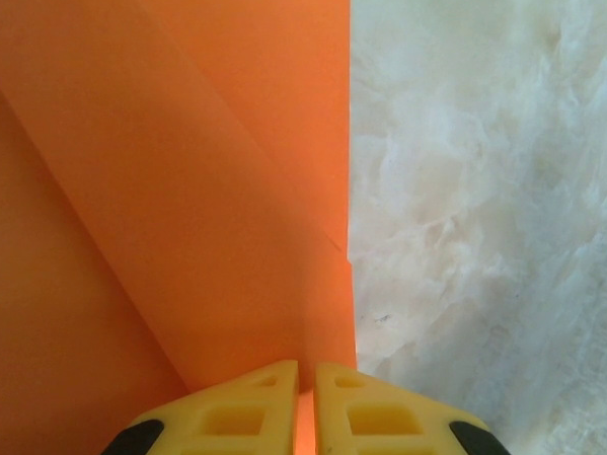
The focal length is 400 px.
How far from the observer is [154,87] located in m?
0.063

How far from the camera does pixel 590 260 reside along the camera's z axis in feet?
0.730

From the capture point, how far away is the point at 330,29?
0.267ft

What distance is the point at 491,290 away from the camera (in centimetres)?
15.9

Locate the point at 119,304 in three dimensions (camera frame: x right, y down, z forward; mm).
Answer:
(-32, 13, 69)

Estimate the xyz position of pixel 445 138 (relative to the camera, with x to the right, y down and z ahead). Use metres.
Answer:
(0.043, -0.027, 0.121)

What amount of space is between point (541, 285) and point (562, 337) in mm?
58

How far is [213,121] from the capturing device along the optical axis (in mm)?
70

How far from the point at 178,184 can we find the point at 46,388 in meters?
0.040

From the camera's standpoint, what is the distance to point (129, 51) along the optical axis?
6.1 cm

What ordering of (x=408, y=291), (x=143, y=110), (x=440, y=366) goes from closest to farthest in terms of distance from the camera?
1. (x=143, y=110)
2. (x=408, y=291)
3. (x=440, y=366)

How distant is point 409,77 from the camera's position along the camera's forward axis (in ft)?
0.351

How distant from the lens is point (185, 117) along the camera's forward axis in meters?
0.067

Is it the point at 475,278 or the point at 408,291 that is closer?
the point at 408,291

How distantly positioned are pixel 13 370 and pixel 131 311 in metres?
0.019

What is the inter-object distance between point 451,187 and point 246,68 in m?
0.081

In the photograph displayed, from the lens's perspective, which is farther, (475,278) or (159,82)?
(475,278)
